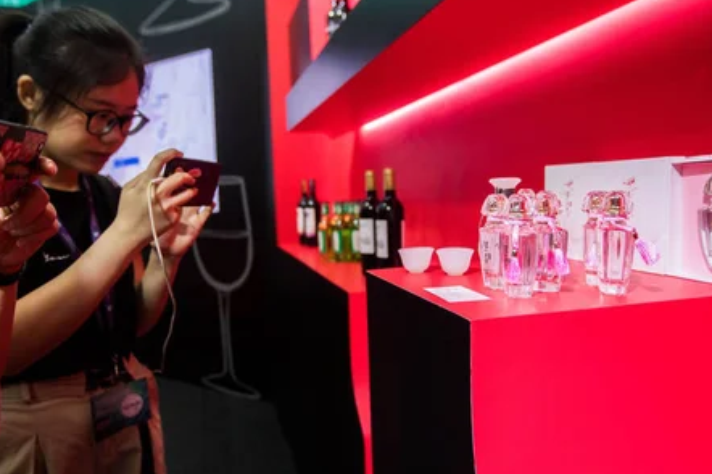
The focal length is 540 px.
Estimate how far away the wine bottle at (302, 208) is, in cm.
303.1
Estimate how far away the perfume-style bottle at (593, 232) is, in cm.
82.8
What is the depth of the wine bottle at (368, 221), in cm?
175.9
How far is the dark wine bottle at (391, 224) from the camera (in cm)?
171.5
